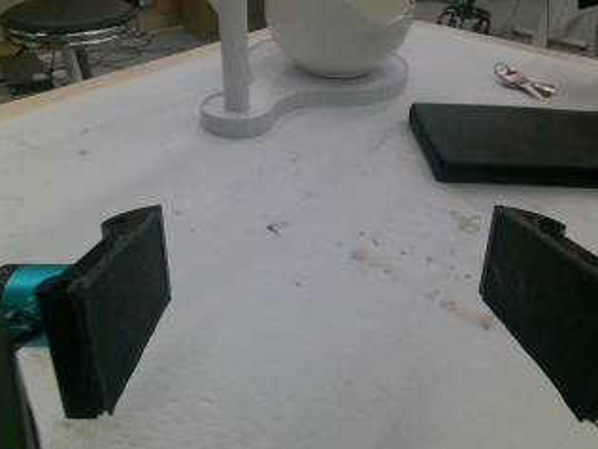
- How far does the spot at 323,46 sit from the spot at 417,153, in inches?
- About 4.9 in.
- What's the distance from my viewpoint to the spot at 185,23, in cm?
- Around 261.7 cm.
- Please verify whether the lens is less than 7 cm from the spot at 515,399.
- nope
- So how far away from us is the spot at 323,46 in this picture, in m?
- Around 0.346 m.
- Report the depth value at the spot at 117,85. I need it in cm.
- Roughly 37.9 cm from the viewpoint.
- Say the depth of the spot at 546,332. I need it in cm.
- Looks like 8.3 cm.
